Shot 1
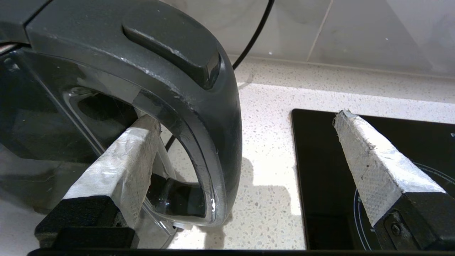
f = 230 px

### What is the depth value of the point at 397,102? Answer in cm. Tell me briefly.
Roughly 39.8 centimetres from the viewpoint.

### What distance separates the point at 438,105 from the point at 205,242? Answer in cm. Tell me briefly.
It's about 45.3 centimetres.

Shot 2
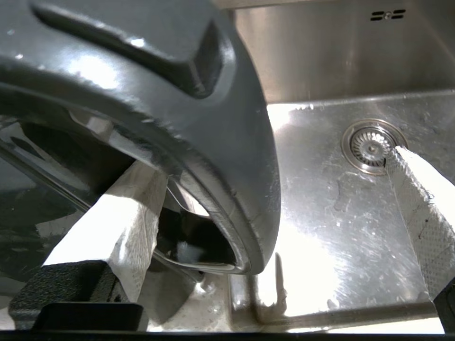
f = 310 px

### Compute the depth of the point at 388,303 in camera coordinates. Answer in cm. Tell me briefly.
Roughly 41.6 centimetres from the viewpoint.

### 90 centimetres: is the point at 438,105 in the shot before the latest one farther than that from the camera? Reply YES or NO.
NO.

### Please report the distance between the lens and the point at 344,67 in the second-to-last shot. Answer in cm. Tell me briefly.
Estimated at 37.9 centimetres.

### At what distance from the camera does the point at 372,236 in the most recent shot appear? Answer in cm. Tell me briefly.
Its depth is about 45.9 centimetres.

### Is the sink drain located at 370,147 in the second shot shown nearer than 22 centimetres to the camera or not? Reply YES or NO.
NO.

